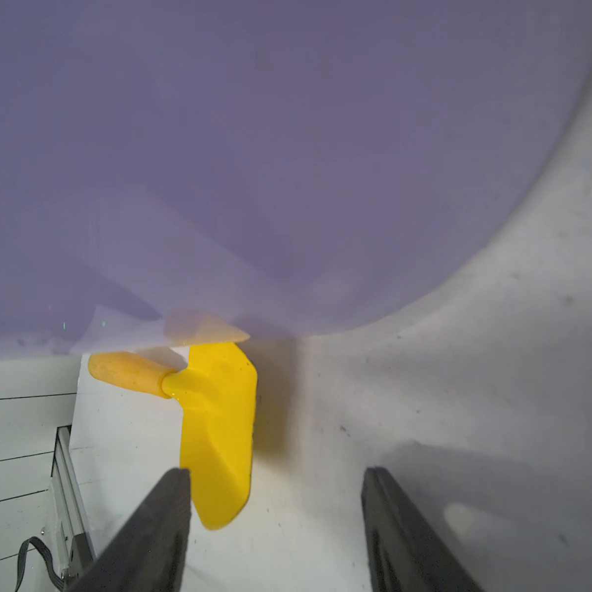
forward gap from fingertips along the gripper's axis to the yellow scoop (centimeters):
7
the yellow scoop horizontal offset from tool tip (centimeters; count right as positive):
-3
